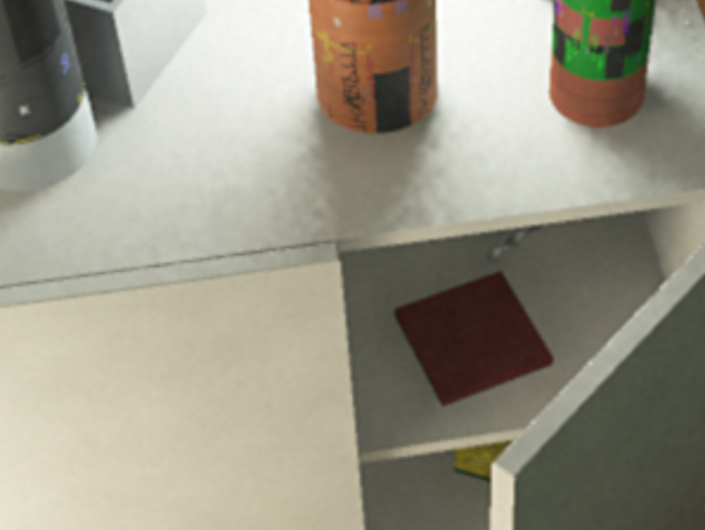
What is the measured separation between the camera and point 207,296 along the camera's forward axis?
0.924 metres

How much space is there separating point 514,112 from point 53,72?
27.6 centimetres

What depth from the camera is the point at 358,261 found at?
1.207m

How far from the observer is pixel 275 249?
923 millimetres

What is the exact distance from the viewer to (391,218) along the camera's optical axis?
0.931m

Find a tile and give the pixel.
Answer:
(471,337)

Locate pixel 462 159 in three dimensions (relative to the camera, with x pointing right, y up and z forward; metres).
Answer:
(0.066, 0.063, 0.957)

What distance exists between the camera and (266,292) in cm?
92.8

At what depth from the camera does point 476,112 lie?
98.1 centimetres

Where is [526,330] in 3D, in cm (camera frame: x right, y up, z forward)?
(12.4, -4.6, 114.7)

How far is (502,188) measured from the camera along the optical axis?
3.088 ft

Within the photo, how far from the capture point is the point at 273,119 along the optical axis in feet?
3.234
